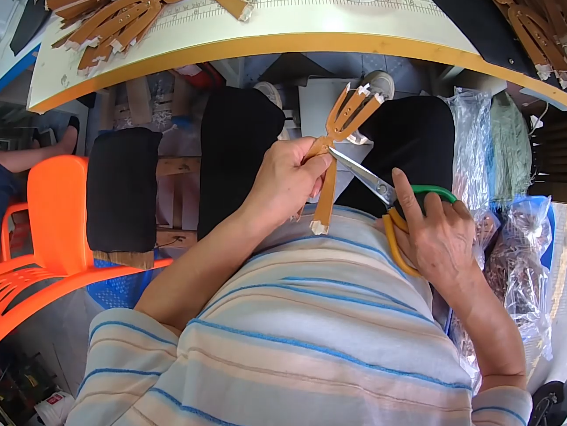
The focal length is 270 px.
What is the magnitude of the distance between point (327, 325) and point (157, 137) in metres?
0.58

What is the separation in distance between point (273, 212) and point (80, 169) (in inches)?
26.03

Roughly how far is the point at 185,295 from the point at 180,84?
3.037 feet

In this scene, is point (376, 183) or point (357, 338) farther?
point (376, 183)

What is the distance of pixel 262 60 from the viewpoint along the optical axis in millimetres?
935

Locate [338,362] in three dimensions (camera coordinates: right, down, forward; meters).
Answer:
(0.042, 0.106, 0.170)

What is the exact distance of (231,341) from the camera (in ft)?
0.55

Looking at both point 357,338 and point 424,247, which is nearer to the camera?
point 357,338

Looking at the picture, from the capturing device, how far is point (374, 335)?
0.598 ft

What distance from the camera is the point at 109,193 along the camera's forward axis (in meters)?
0.56

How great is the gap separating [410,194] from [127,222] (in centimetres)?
58.5

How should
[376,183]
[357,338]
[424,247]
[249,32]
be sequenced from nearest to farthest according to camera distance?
[357,338], [249,32], [424,247], [376,183]

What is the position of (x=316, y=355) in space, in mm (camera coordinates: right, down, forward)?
(25, 99, 169)

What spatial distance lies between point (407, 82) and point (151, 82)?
105.6 centimetres

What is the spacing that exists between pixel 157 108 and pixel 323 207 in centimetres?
100.6

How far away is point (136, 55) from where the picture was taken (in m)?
0.22

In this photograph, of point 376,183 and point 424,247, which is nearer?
point 424,247

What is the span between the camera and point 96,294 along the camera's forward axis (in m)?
1.03

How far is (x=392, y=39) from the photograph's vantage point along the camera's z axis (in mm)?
188

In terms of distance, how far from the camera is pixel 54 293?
1.574ft

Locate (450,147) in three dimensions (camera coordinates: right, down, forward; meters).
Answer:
(0.290, -0.114, 0.393)

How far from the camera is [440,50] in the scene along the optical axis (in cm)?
18.6

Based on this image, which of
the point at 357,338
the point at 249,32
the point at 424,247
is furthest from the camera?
the point at 424,247
